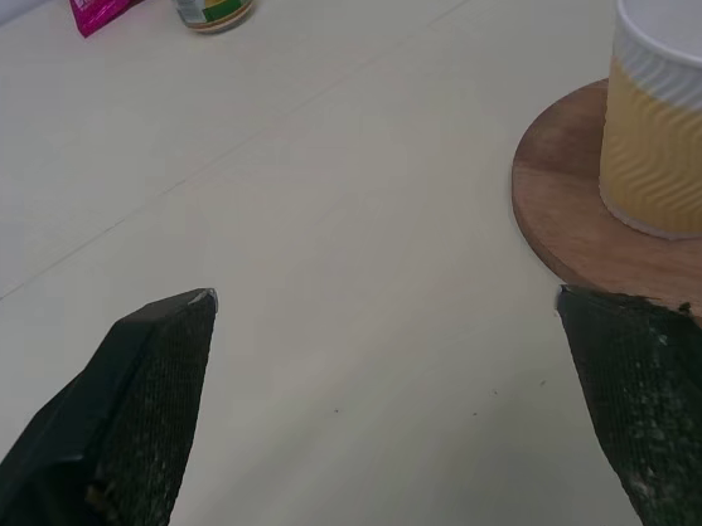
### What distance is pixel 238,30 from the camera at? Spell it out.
Three hundred ninety-seven millimetres.

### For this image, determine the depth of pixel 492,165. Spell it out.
Two hundred fifty-one millimetres.

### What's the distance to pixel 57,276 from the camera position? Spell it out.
Two hundred eighty-eight millimetres.

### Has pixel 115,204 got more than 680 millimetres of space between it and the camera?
No.

